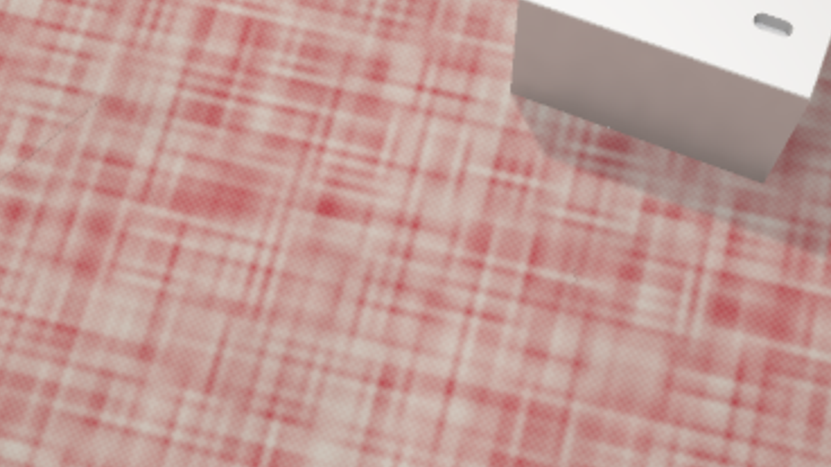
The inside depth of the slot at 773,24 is 7 mm.
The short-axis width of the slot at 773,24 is 5 mm.
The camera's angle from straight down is 17°.
